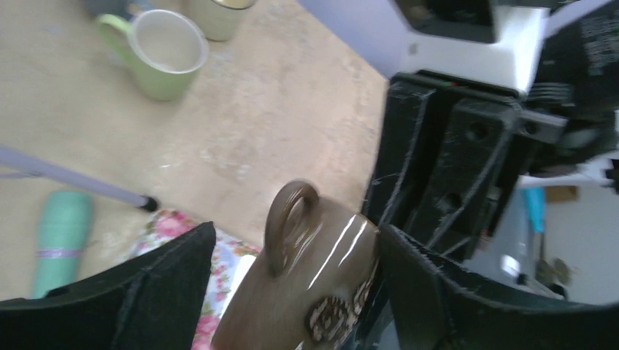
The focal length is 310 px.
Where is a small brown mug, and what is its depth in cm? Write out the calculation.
Position in the image: (295, 306)
Edges: (254, 263), (360, 310)
Span in pixels = sqrt((360 - 254)^2 + (310 - 263)^2) = 116 px
True span ≈ 5.6 cm
Depth = focal length * true span / span in pixels = 310 * 5.6 / 116 = 15.0 cm
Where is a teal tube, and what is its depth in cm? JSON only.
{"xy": [65, 225], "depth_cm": 31.9}
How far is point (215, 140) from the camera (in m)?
0.47
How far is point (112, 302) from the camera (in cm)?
6.8
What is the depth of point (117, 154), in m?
0.40
